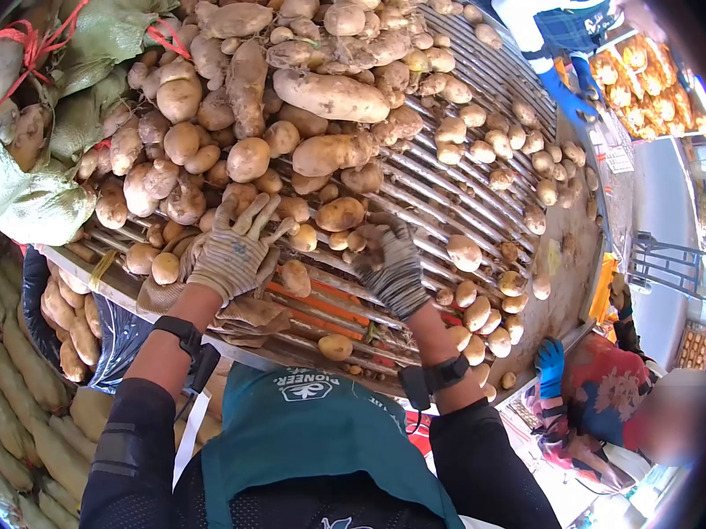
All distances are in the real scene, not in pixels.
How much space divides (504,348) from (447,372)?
0.270 meters

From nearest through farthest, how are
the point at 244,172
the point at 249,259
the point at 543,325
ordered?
1. the point at 244,172
2. the point at 249,259
3. the point at 543,325

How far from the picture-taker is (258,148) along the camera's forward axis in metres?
0.299

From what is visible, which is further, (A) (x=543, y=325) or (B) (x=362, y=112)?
(A) (x=543, y=325)

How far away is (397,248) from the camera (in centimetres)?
37.1

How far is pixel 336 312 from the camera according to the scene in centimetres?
45.9

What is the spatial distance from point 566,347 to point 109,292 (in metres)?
1.133

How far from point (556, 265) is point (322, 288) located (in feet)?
2.057

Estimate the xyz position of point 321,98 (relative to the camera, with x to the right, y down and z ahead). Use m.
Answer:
(-0.034, -0.205, 0.287)

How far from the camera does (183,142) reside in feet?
0.892

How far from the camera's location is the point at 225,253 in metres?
0.329

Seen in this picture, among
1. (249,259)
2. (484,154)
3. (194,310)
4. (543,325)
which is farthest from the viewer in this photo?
(543,325)

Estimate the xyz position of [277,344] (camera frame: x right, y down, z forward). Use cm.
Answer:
(-13.0, 14.1, 44.8)

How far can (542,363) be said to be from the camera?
546 mm

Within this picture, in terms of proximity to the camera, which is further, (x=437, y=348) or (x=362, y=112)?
(x=437, y=348)

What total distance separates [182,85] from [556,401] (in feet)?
3.253

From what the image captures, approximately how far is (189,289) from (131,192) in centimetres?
18.7

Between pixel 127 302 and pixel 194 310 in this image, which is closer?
pixel 194 310

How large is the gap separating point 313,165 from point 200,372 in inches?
11.80

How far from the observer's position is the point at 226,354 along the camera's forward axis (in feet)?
1.227

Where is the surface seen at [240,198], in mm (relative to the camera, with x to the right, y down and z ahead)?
(-148, -90, 332)

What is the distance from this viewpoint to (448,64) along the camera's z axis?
15.66 inches

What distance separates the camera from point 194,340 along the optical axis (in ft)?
0.850
